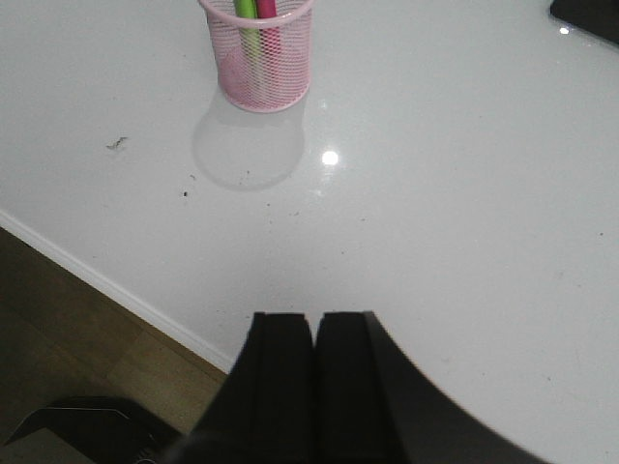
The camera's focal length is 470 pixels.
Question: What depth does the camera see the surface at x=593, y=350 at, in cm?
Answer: approximately 31.4 cm

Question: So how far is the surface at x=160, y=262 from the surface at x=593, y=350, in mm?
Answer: approximately 300 mm

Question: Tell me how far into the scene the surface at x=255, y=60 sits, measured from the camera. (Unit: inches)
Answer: approximately 13.7 in

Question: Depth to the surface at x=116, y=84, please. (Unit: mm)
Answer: approximately 414 mm

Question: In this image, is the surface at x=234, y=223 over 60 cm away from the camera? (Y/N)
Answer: N

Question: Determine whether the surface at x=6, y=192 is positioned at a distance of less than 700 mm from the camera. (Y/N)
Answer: Y

